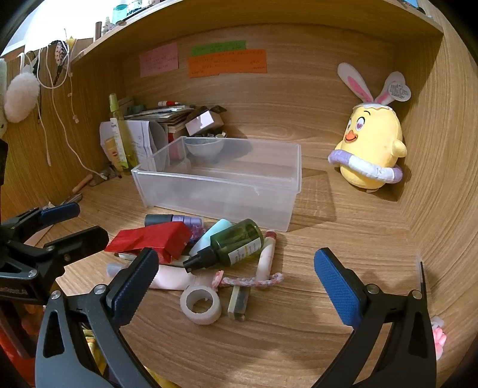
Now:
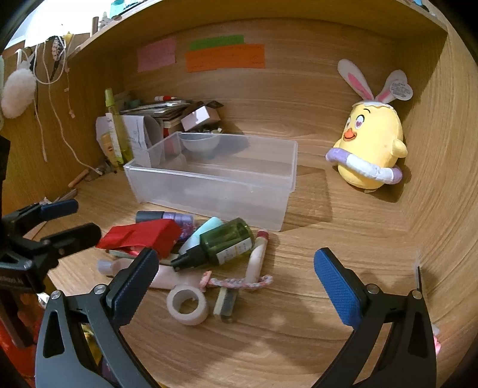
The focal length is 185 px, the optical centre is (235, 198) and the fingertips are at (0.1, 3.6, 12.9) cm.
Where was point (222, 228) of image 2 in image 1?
[231, 230]
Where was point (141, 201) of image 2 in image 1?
[147, 205]
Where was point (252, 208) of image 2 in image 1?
[257, 210]
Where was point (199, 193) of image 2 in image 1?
[205, 196]
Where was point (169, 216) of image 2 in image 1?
[179, 219]
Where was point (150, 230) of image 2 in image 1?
[159, 233]
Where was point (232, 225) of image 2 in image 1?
[241, 226]
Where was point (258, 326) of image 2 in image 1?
[270, 323]
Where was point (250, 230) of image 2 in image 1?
[259, 230]
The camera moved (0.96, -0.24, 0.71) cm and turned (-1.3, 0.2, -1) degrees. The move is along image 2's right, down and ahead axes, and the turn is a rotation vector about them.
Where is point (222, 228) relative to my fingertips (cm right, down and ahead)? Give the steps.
In image 1: (231, 230)
Lens distortion: small
With the camera's turn undone = (231, 230) rotated by (1.3, -0.2, 1) degrees = (230, 226)
Disparity in x = 230 - 222 = 8 px, too small to triangulate
Depth by eye ≈ 20.1 cm
Right of the camera ≈ -1.5 cm
Down from the camera ≈ 3.4 cm
Offset = (right, down, depth) - fingertips = (-1.5, 3.4, 20.1) - (0.1, 3.6, 12.9) = (-1.6, -0.2, 7.2) cm
Between the fingers? no
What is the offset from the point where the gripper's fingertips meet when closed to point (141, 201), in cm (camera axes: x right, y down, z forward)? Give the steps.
In image 1: (147, 205)
Lens distortion: small
With the camera's turn undone = (147, 205) rotated by (1.3, -0.2, 1) degrees = (146, 199)
Disparity in x = 146 - 141 = 5 px, too small to triangulate
Depth by eye ≈ 30.5 cm
Right of the camera ≈ -17.2 cm
Down from the camera ≈ 0.6 cm
Offset = (right, down, depth) - fingertips = (-17.2, 0.6, 30.5) - (0.1, 3.6, 12.9) = (-17.3, -3.0, 17.6) cm
Between the fingers? no
